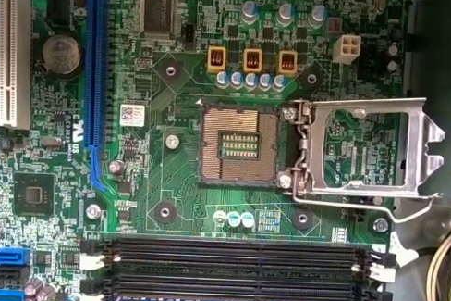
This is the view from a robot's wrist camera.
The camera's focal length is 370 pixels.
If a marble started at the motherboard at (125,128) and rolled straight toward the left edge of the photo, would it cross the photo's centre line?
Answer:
no
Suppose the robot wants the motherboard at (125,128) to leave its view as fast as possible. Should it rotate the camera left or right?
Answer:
right
